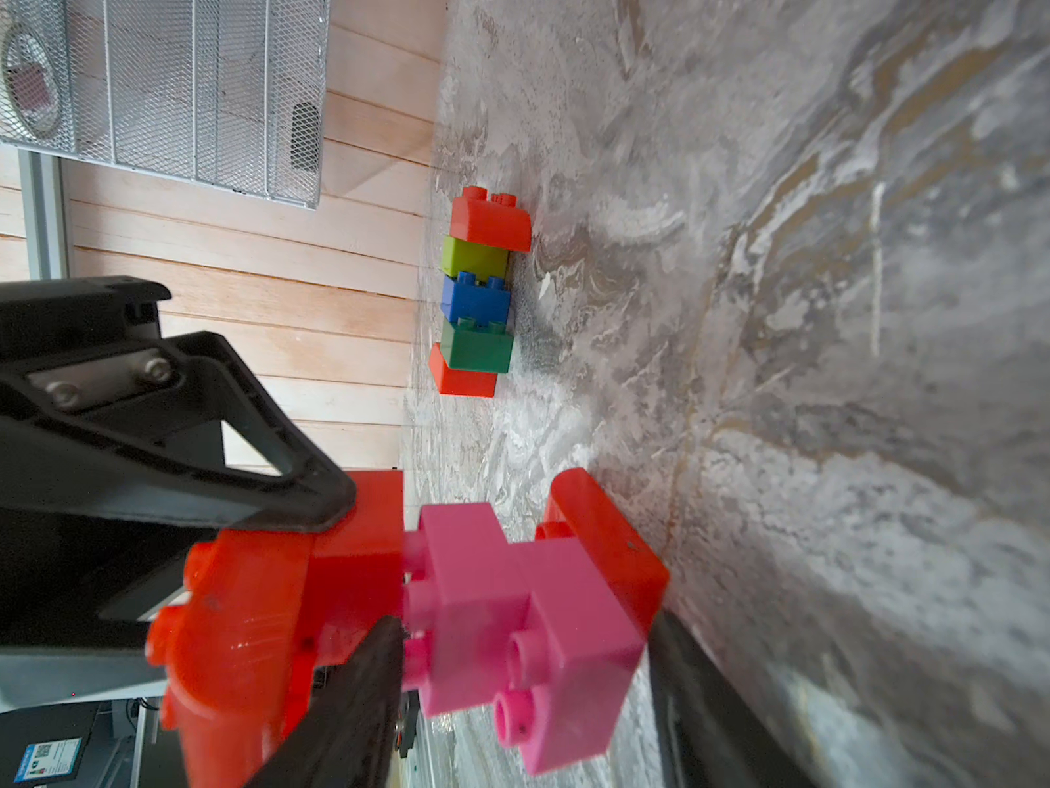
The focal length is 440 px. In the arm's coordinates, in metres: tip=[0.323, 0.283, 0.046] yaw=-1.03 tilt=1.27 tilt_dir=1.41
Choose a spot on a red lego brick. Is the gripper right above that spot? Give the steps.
Red lego brick: at (487, 223)
Going straight down, the gripper lands at: (534, 640)
Gap right in the image ≈ -0.089 m
Gap up in the image ≈ 0.145 m
Image right, in the arm's axes = (cos(yaw), sin(yaw)) = (cos(-1.03), sin(-1.03)) = (0.515, -0.857)
Image up, in the arm's axes = (-sin(yaw), cos(yaw)) = (0.857, 0.515)
Move = gap right · image right + gap up · image up = -0.089 · (0.515, -0.857) + 0.145 · (0.857, 0.515) = (0.078, 0.151) m
Goal = tip + move = (0.323, 0.283) + (0.078, 0.151) = (0.401, 0.434) m
Length of the move = √(0.078² + 0.151²) = 0.170 m
Lined up (within 0.02 m)? 0.170 ≥ 0.02, so no
